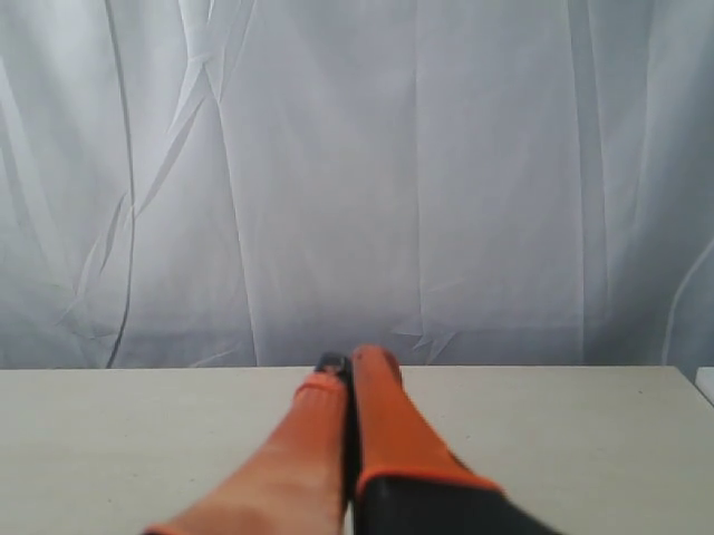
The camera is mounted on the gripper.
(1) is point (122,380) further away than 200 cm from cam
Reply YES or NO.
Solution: NO
